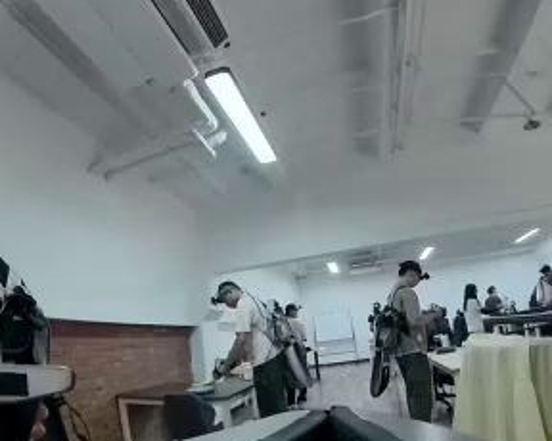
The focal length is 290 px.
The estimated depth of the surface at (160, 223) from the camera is 3.56 metres.
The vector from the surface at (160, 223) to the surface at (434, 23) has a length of 3.62 metres.
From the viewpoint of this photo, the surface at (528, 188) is 3.05 metres away.
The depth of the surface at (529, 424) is 0.29 metres.
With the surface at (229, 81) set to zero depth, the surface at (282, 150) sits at 1.75 metres.
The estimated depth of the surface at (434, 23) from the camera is 2.23 metres.
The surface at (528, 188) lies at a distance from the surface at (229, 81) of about 3.86 metres.
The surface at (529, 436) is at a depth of 0.28 metres.
